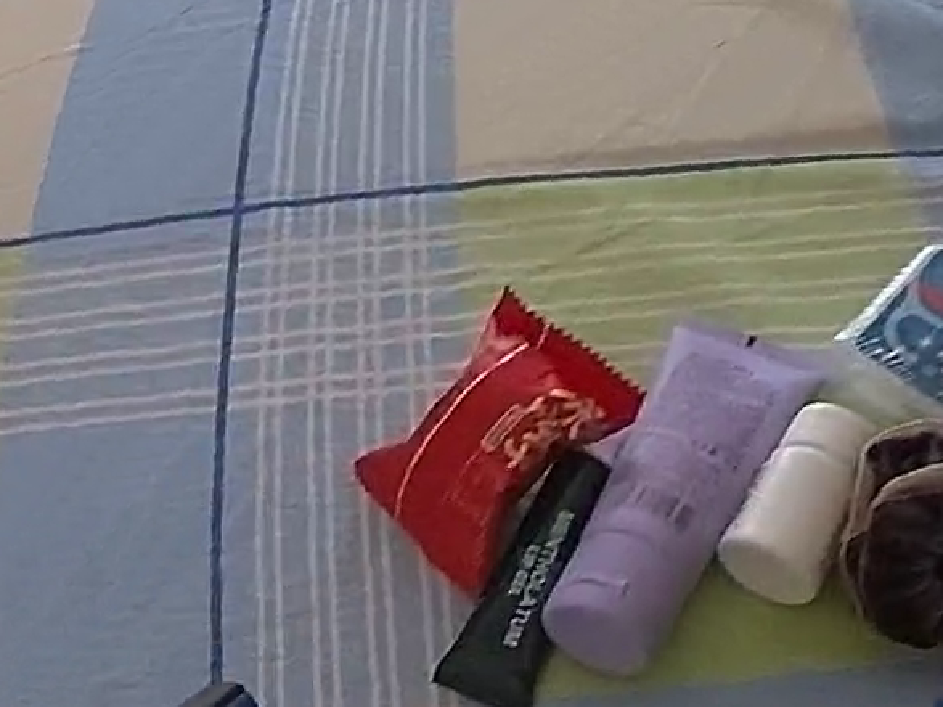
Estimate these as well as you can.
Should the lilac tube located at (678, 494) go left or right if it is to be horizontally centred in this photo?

Left.

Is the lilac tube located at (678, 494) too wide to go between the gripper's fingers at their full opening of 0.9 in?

Yes.

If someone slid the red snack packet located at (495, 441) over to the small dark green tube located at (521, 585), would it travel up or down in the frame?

Down.

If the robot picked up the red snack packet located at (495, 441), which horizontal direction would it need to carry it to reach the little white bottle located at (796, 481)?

Right.

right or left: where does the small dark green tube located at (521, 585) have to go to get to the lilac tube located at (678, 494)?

Right.

